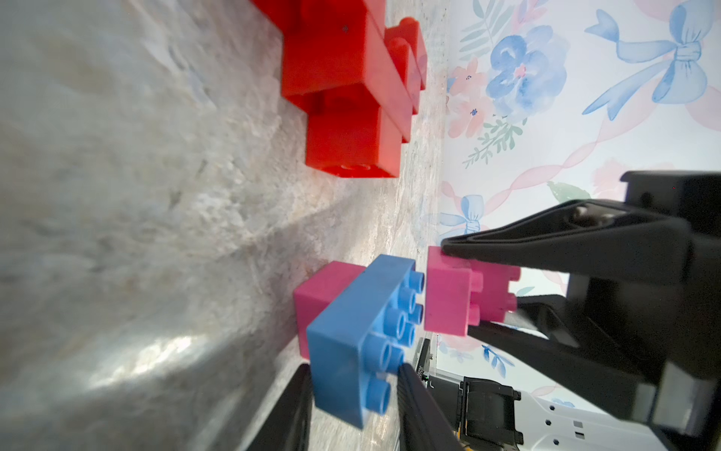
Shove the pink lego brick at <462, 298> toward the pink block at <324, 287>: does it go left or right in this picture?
left
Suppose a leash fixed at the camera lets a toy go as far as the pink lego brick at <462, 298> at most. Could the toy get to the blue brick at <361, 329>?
yes
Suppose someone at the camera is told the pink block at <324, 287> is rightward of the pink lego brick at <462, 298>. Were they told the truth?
no
